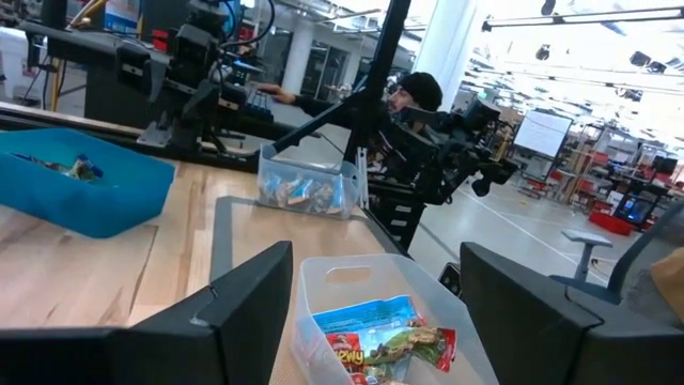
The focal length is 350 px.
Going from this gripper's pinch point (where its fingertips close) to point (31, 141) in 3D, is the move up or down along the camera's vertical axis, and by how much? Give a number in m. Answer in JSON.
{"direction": "up", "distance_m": 0.082}

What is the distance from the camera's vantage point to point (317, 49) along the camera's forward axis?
3.220m

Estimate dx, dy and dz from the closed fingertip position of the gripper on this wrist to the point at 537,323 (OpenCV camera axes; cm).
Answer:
(2.9, 0.7, -4.0)

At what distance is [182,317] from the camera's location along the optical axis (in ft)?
0.202

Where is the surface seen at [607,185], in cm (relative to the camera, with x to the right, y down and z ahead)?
(265.0, -10.4, 345.5)

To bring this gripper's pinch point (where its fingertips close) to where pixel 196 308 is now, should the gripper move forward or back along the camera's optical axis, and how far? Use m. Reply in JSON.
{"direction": "back", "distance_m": 0.045}

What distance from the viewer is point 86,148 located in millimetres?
419

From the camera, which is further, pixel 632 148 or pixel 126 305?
pixel 632 148

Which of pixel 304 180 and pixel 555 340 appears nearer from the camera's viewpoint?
pixel 555 340

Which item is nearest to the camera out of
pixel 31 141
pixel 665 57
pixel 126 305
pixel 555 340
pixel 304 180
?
pixel 555 340

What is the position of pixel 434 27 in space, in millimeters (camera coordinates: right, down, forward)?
(708, -1334, 2724)

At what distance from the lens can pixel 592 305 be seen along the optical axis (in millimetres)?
65

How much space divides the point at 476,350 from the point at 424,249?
5.455 ft

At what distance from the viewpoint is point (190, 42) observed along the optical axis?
49.7cm

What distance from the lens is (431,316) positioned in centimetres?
35.5

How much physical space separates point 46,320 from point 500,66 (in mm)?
4412

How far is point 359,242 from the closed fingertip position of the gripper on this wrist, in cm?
35.5

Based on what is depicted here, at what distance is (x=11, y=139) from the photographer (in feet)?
1.243

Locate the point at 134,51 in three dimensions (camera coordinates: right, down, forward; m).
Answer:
(-0.311, -0.212, 0.505)

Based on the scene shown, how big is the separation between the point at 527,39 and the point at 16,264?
174.20 inches

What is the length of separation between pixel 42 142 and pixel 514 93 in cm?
430.2

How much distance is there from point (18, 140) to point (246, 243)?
283 millimetres

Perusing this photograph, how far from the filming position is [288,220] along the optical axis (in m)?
0.454

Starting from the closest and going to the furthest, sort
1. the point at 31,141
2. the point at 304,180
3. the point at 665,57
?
the point at 31,141
the point at 304,180
the point at 665,57

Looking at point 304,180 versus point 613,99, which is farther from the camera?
point 613,99

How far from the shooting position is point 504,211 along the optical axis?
3.062m

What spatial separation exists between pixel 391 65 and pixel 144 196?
21.77 inches
